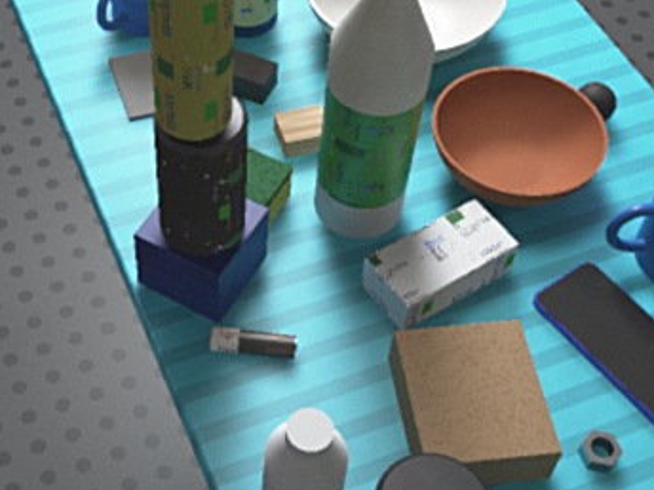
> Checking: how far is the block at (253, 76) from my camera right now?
103.2 centimeters.
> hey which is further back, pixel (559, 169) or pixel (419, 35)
Pixel (559, 169).
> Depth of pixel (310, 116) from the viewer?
101.6 centimeters.
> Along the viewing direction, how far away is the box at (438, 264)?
90.9 centimeters.
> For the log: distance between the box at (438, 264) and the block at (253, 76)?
25.8 centimeters.
